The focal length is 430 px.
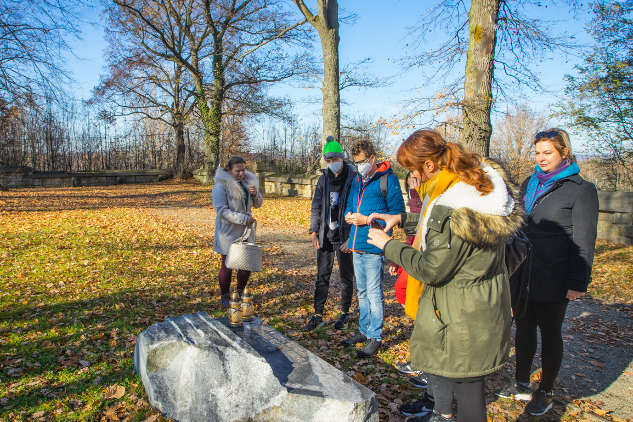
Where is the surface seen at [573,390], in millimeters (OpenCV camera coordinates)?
(2213, 1567, 3923)

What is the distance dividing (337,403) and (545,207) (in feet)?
6.78

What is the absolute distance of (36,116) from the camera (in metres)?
25.5

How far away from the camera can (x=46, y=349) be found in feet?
12.9

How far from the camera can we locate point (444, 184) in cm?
234

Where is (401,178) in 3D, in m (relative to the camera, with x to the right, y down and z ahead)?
(2.63, -1.00, 14.02)

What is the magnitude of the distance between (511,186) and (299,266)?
18.6 ft

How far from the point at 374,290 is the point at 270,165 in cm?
1973

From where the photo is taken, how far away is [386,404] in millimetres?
3514

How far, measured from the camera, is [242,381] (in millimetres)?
2793

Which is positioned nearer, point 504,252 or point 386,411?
point 504,252

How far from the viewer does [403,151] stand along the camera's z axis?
245 centimetres

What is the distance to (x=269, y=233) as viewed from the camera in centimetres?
1078

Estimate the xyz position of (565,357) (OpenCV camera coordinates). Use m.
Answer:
(2.52, 1.50, 4.62)

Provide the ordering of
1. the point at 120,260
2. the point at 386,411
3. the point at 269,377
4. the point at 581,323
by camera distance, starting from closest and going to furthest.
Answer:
1. the point at 269,377
2. the point at 386,411
3. the point at 581,323
4. the point at 120,260

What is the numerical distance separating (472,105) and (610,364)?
17.5 feet

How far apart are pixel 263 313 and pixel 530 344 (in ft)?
9.86

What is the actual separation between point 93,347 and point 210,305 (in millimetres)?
1655

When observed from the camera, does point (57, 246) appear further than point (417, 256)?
Yes

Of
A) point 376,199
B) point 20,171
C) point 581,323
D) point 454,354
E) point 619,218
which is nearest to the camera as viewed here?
point 454,354

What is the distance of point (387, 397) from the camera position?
3.62 m

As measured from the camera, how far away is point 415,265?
7.53 feet

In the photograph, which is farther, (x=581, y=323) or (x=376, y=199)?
(x=581, y=323)
